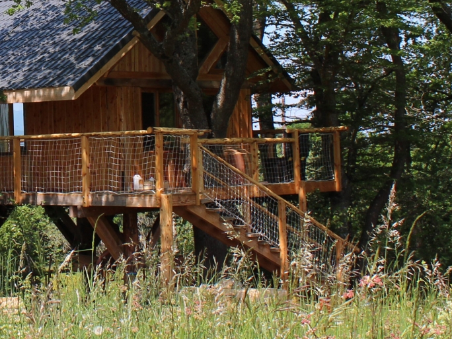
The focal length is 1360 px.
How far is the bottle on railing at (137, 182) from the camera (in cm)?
2446.9
